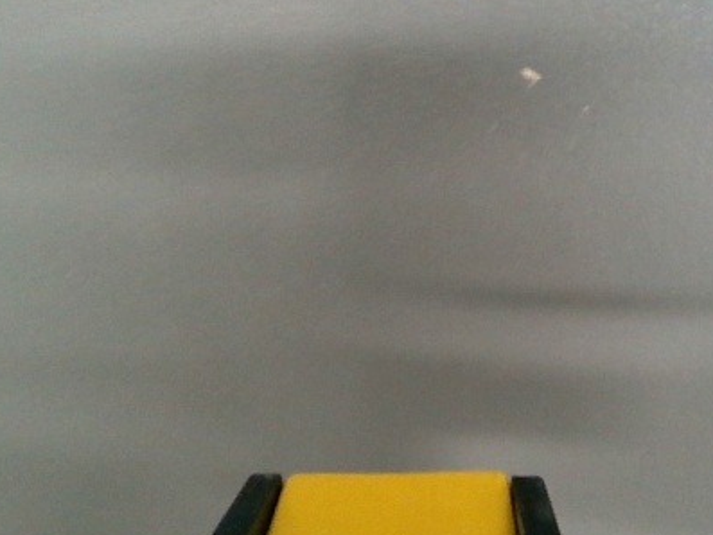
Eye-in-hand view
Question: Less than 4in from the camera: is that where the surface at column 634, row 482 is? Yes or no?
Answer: no

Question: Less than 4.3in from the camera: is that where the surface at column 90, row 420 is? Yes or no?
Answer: no

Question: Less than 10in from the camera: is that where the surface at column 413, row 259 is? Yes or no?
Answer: yes

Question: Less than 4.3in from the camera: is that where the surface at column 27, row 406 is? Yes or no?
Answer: no

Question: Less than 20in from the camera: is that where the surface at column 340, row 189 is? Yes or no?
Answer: yes

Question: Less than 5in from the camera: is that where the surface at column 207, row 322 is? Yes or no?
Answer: no

